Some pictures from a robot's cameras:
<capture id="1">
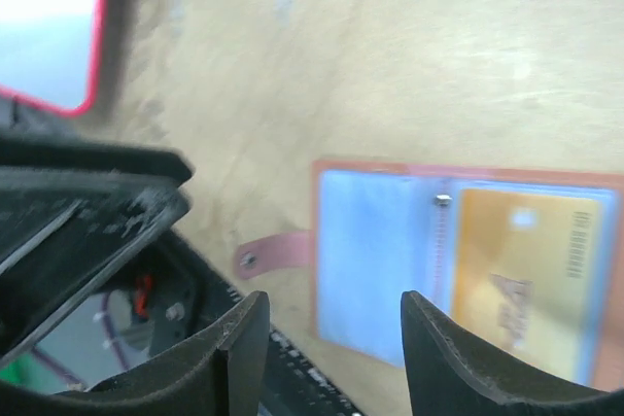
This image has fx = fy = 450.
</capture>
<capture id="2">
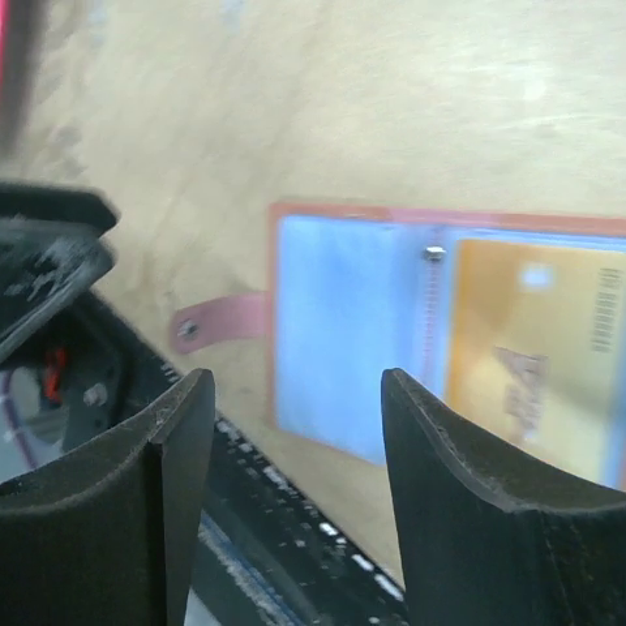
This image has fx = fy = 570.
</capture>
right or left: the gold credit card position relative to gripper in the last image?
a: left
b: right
b
